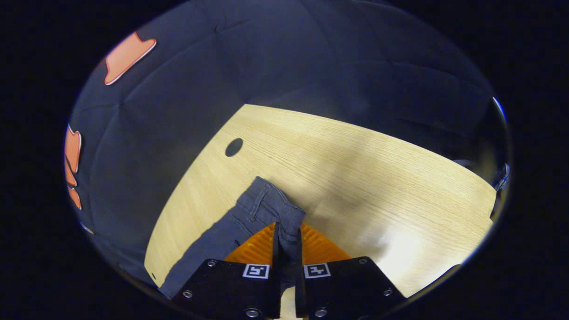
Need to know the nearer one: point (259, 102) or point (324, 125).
point (324, 125)
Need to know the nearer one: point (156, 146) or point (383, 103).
point (156, 146)
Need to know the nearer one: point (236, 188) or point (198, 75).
point (236, 188)
